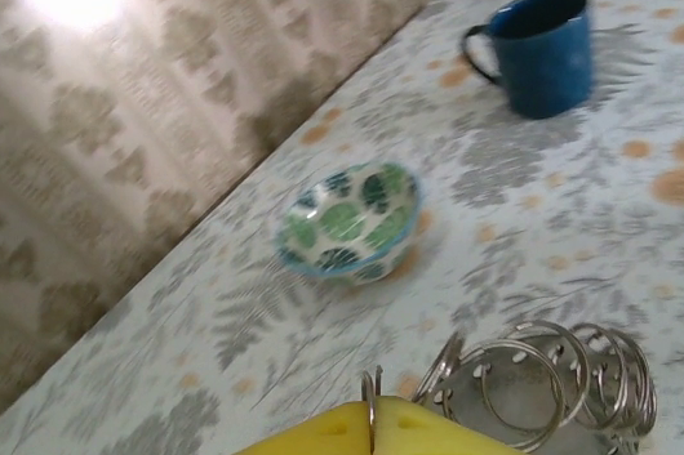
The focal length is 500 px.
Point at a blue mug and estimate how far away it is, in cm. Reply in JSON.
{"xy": [534, 50], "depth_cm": 41.8}
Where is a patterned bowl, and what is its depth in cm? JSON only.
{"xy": [347, 222], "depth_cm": 44.5}
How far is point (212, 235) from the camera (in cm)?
55.4
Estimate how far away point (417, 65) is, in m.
0.65
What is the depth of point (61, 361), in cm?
49.9
